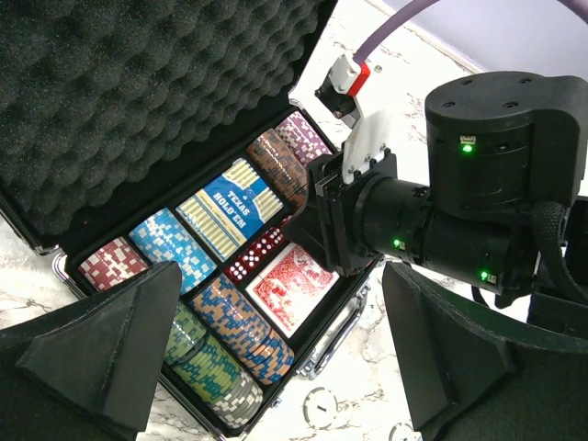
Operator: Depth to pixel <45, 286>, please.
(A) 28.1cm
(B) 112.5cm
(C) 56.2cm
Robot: (A) 28.1cm
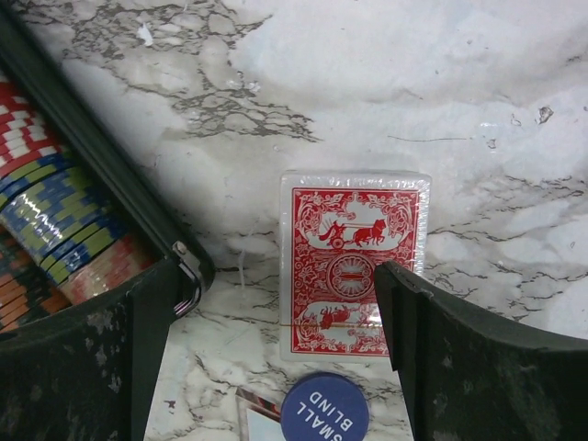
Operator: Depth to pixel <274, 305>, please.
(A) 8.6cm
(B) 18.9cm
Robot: (B) 18.9cm
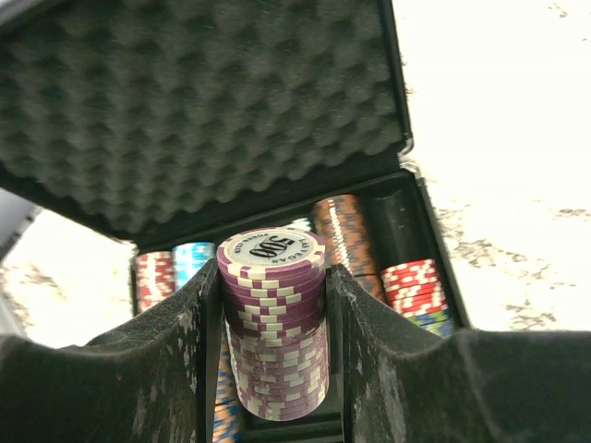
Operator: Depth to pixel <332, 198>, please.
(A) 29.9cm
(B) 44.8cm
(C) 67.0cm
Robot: (A) 29.9cm
